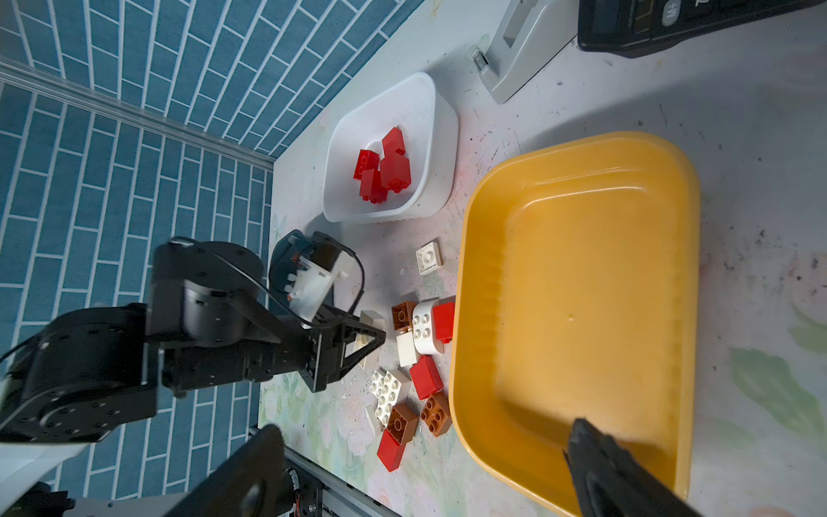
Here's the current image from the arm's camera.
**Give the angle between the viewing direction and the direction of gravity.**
46 deg.

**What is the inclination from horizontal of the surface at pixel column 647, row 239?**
4 deg.

